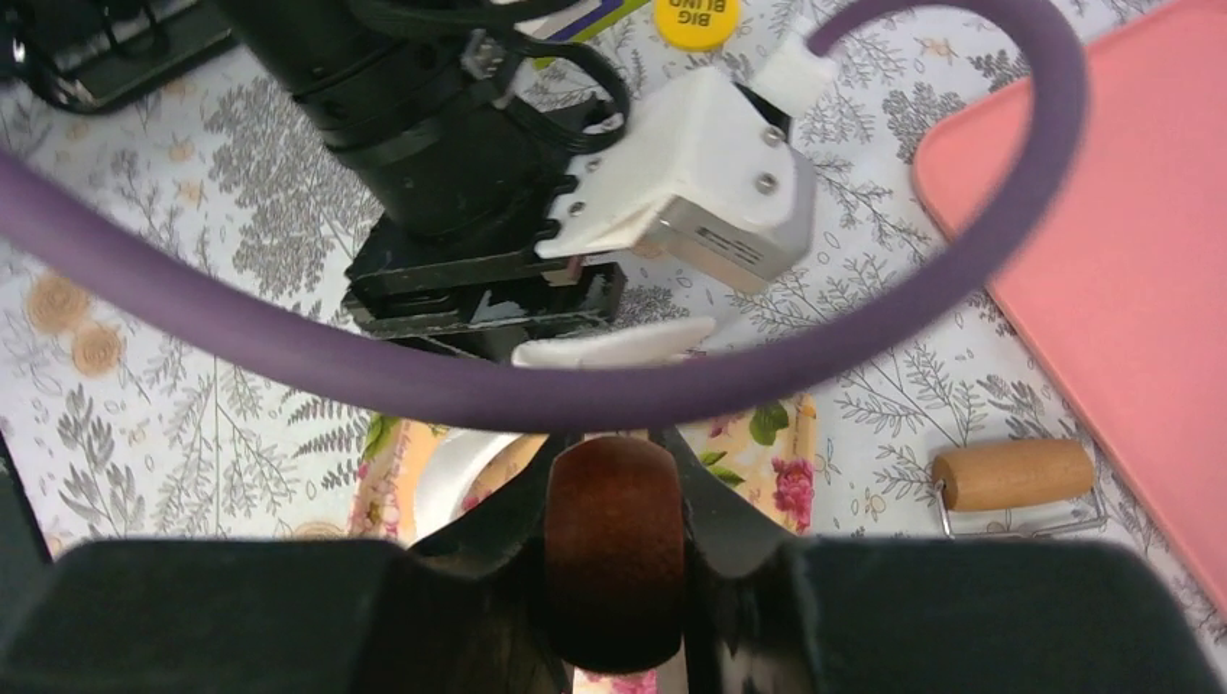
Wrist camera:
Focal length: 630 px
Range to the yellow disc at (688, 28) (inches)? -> Roughly 14.3 inches.
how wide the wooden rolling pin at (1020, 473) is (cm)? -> 2.8 centimeters, roughly.
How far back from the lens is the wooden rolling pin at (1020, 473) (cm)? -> Close to 27.2 centimeters.
